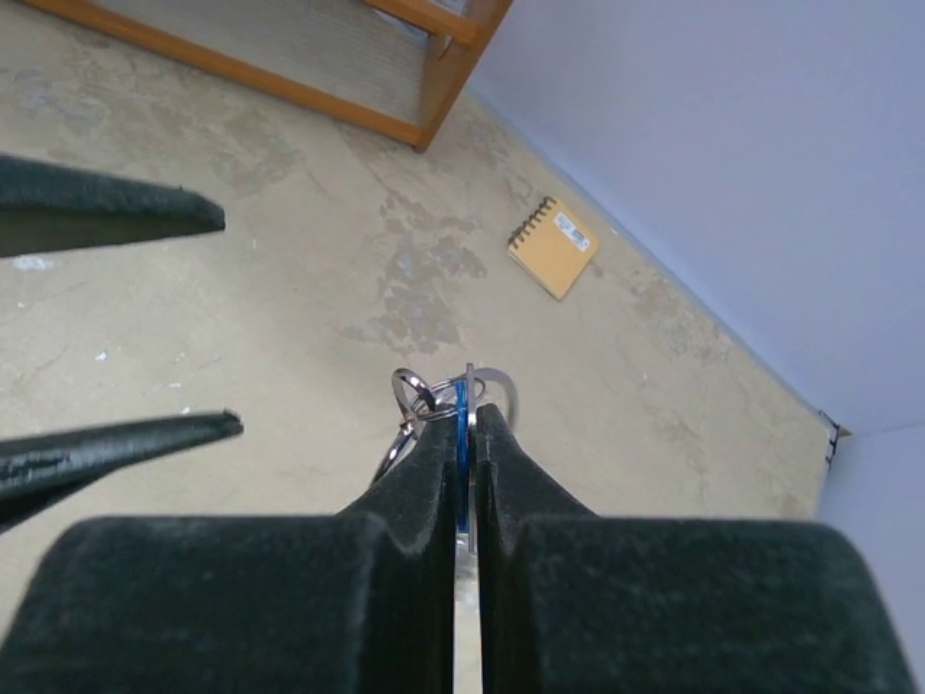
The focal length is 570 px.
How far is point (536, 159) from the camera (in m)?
0.68
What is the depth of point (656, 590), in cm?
3.2
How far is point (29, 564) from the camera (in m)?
0.36
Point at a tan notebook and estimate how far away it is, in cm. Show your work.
Location: (554, 246)
Edge pixels: (525, 221), (582, 271)
Size in the image = √((582 - 525)² + (271 - 221)²) = 76 px
True size ≈ 8.5 cm
Distance = focal length · true size / size in the image = 570 · 8.5 / 76 = 63.8 cm
